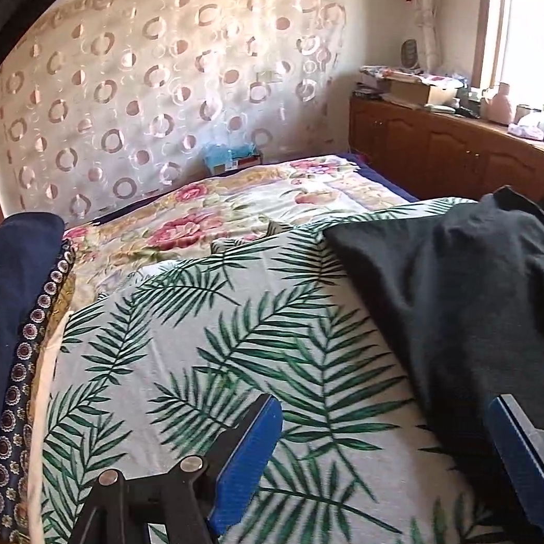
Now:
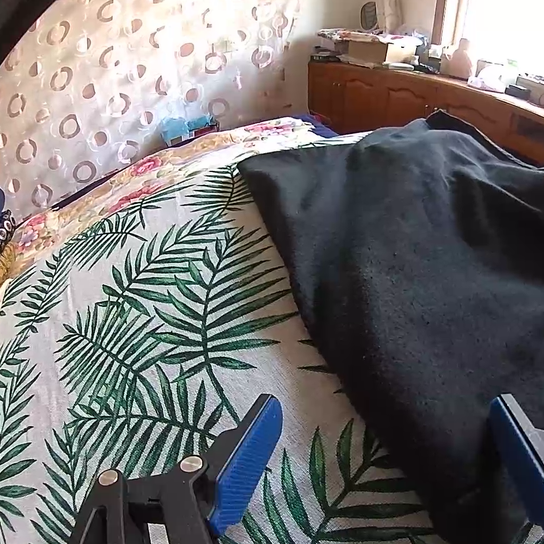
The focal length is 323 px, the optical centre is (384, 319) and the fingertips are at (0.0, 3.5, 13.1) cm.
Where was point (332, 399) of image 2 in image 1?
[447, 474]
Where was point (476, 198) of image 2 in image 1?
out of view
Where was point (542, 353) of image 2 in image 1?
out of view
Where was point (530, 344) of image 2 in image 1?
out of view
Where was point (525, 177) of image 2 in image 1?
out of view
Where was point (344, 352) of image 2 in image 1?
[450, 428]
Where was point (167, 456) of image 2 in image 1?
[303, 525]
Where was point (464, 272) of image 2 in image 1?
[542, 363]
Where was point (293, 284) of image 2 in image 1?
[403, 371]
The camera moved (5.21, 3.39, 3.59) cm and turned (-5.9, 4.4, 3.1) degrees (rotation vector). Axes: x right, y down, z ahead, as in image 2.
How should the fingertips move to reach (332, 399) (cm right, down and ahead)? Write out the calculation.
In image 1: (447, 474)
Lens distortion: too large to triangulate
Depth by eye ≈ 14.6 cm
Right of the camera = (x - centre x) · depth / focal length = (332 - 384) · 14.6 / 323 = -2.4 cm
Down from the camera = (y - centre y) · depth / focal length = (399 - 319) · 14.6 / 323 = 3.6 cm
From the fingertips = (right, down, depth) - fingertips = (-2.4, 3.6, 14.6) - (0.0, 3.5, 13.1) = (-2.4, 0.1, 1.5) cm
Would the fingertips close on that exact spot? maybe
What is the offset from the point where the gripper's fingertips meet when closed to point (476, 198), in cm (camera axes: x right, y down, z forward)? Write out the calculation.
In image 1: out of view, so can't triangulate
Depth by eye ≈ 21.8 cm
Right of the camera ≈ 6.8 cm
Down from the camera ≈ -8.9 cm
From the fingertips = (right, down, depth) - fingertips = (6.8, -8.9, 21.8) - (0.0, 3.5, 13.1) = (6.8, -12.4, 8.7) cm
Would the fingertips close on that exact spot? no
